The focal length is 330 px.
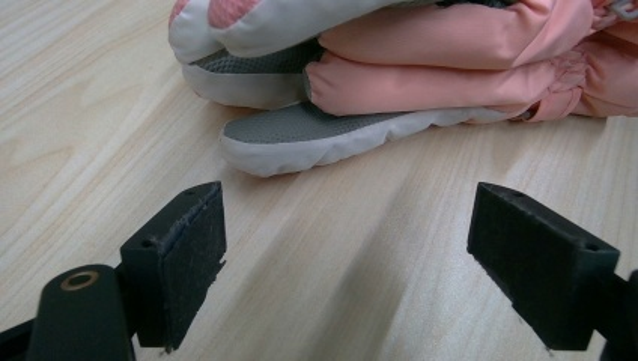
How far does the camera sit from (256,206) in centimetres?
13.7

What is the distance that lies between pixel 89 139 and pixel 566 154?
226 mm

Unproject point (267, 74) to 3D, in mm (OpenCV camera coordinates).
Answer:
(-21, -43, 133)

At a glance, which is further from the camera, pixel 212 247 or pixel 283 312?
pixel 283 312

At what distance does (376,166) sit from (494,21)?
0.070 meters

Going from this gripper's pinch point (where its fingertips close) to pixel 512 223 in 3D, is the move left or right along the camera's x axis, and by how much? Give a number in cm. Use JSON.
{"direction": "right", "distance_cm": 3.6}

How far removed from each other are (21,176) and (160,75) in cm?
7.2

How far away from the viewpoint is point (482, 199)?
0.085 metres

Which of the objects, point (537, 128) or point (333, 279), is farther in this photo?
point (537, 128)

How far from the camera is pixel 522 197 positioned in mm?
81

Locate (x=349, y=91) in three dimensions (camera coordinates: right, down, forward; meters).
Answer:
(0.011, -0.032, 0.116)

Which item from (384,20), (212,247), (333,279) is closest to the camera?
(212,247)

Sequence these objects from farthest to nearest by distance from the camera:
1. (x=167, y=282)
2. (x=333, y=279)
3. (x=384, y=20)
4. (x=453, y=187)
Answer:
1. (x=453, y=187)
2. (x=333, y=279)
3. (x=384, y=20)
4. (x=167, y=282)

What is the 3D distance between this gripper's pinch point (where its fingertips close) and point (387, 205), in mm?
35

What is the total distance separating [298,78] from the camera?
13.7 centimetres

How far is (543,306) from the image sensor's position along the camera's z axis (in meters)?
0.068

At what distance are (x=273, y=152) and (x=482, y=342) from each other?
0.105 metres

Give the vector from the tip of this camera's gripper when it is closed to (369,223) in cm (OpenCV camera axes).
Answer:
(1.2, 1.0, 2.4)

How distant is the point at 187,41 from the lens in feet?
0.408

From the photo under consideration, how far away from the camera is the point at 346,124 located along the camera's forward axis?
125 mm

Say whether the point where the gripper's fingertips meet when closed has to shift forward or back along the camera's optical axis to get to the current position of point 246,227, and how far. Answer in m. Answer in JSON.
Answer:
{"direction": "forward", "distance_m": 0.019}

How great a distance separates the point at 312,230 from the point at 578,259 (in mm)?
90

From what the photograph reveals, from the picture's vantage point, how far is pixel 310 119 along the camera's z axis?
12.4 cm

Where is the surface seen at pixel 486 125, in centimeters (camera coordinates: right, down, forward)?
(8.5, -2.8, 16.5)

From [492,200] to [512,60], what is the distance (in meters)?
0.066

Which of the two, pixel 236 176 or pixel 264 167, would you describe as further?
pixel 236 176

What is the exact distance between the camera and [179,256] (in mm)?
68
